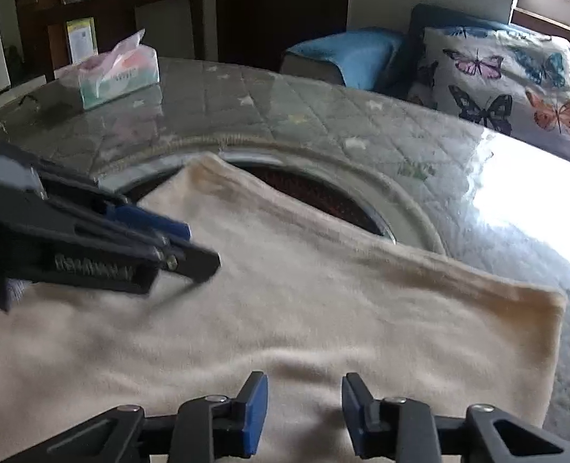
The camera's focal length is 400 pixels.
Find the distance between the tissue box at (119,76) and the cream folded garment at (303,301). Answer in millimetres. 422 mm
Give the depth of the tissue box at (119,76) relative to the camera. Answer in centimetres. 46.7 cm
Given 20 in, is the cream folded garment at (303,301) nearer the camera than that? Yes
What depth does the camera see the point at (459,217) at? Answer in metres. 0.278 m
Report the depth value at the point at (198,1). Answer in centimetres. 215.9 cm
